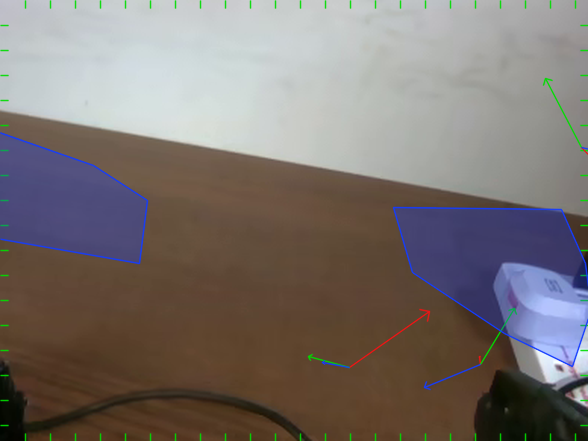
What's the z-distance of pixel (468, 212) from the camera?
Approx. 58.2 centimetres.
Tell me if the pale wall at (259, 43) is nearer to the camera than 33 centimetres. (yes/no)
No.
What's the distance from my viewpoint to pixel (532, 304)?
Approx. 34.9 centimetres.
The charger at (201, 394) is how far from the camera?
Approx. 30.1 centimetres.
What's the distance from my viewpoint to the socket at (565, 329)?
Approx. 34.8 centimetres.
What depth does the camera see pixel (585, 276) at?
Approx. 36.6 centimetres.
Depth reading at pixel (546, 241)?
Approx. 54.9 centimetres.
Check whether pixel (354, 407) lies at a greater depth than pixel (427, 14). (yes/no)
No.
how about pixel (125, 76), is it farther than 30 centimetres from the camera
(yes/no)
Yes.
